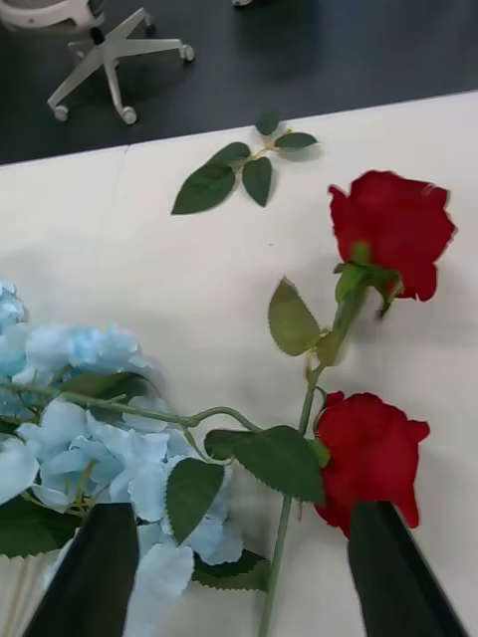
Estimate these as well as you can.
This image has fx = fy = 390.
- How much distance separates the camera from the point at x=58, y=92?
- approximately 69 in
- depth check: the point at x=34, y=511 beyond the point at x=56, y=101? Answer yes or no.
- no
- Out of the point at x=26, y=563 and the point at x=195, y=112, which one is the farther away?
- the point at x=195, y=112
